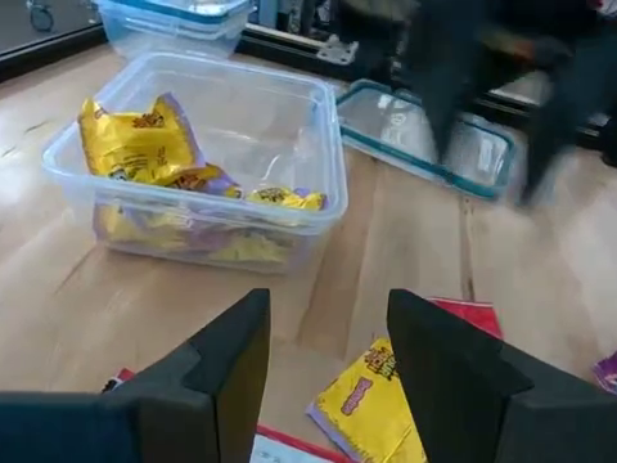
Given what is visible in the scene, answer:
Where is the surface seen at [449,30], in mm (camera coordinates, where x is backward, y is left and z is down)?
(-186, -62, -89)

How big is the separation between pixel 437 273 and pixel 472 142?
0.869 ft

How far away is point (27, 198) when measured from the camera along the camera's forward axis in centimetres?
30.2

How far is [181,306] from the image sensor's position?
0.258 m

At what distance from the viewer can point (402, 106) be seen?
0.590 m

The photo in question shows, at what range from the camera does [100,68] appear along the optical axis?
51.3cm

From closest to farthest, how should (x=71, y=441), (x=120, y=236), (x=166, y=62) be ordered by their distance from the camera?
(x=71, y=441) < (x=120, y=236) < (x=166, y=62)

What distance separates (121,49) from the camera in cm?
54.9

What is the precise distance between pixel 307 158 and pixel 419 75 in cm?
22.2

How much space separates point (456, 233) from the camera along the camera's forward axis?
385 millimetres

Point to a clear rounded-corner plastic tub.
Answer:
(314, 167)

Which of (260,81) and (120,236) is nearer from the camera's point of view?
(120,236)

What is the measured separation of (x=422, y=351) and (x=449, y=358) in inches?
0.47

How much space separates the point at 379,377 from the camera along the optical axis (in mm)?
246

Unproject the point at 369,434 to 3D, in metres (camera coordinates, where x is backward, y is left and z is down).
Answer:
(-0.218, -0.032, 0.106)

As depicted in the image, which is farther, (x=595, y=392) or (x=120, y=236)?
(x=120, y=236)

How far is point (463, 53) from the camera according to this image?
18.7 cm

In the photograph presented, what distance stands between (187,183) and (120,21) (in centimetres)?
37.5
